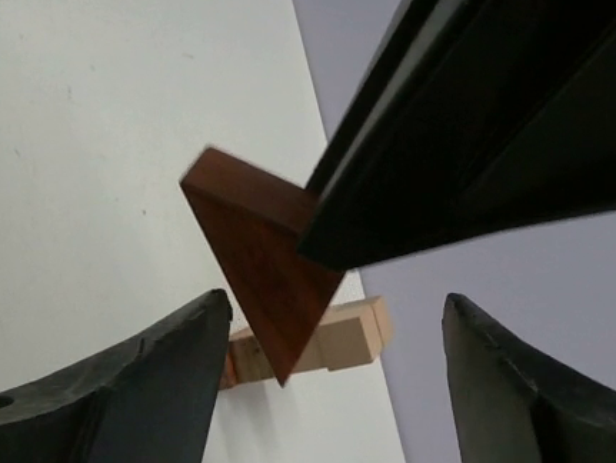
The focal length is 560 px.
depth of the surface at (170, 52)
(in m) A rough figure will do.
0.42 m

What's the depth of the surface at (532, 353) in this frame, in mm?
96 mm

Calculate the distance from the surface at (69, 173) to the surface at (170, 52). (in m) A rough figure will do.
0.16 m

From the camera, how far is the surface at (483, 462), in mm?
101 mm

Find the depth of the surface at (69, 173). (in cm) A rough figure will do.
30 cm

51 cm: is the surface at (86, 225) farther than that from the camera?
no

